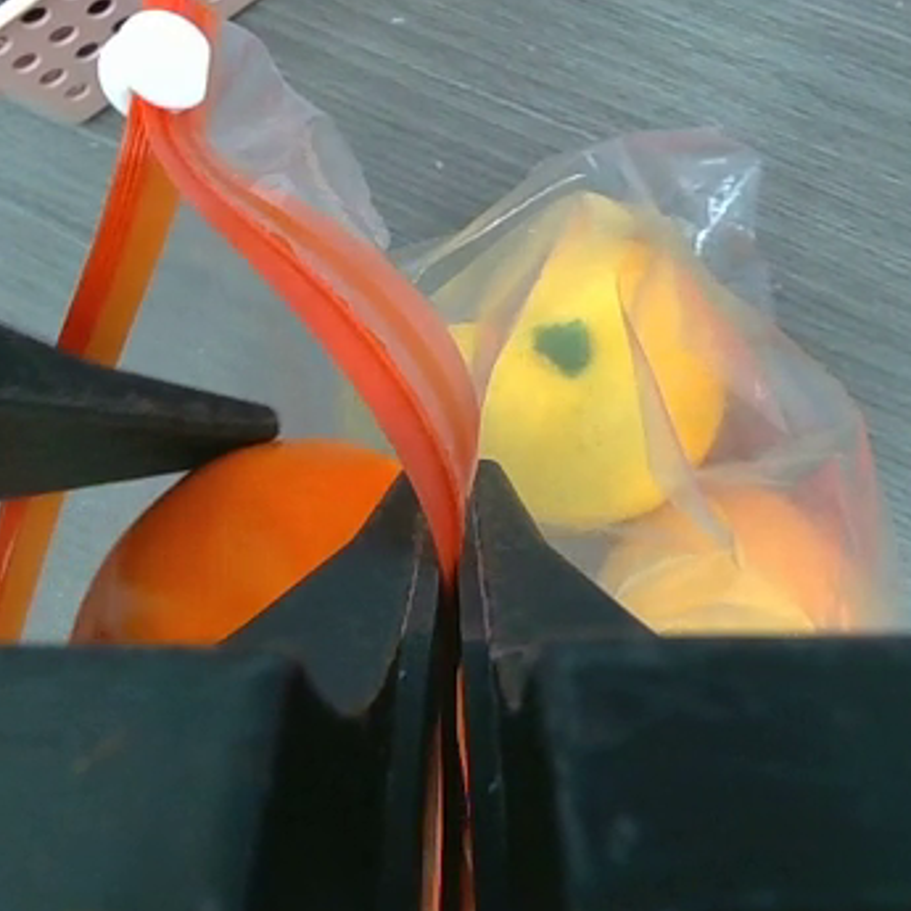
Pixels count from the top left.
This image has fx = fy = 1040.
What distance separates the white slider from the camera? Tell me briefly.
The distance from the camera to the white slider is 16.0 cm.
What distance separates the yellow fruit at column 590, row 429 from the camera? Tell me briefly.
The distance from the camera to the yellow fruit at column 590, row 429 is 27.1 cm.
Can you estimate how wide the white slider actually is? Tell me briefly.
For the white slider, the width is 1.7 cm.
